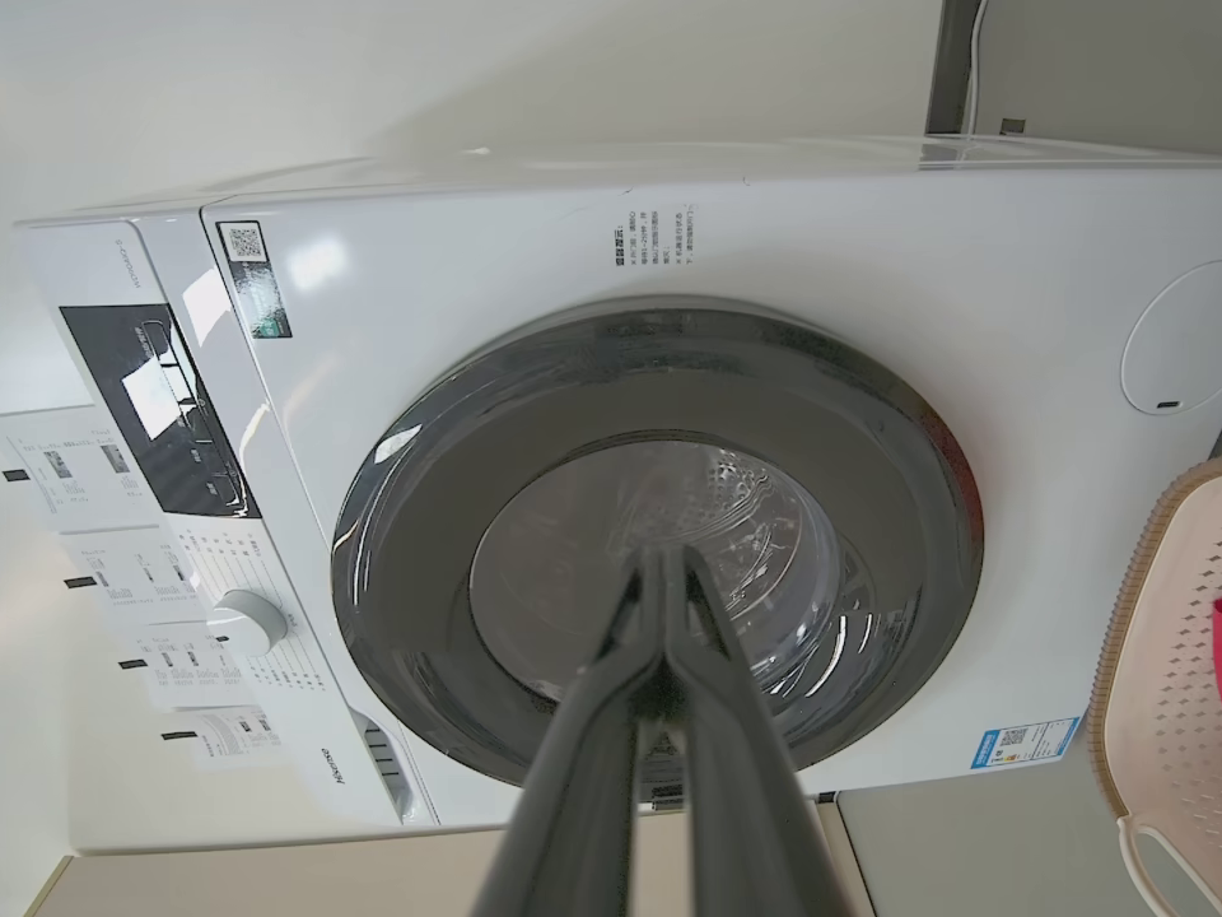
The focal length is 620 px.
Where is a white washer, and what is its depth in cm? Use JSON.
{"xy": [932, 326], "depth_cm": 37.9}
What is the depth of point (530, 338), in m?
0.331
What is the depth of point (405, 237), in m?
0.338
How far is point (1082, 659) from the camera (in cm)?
55.6
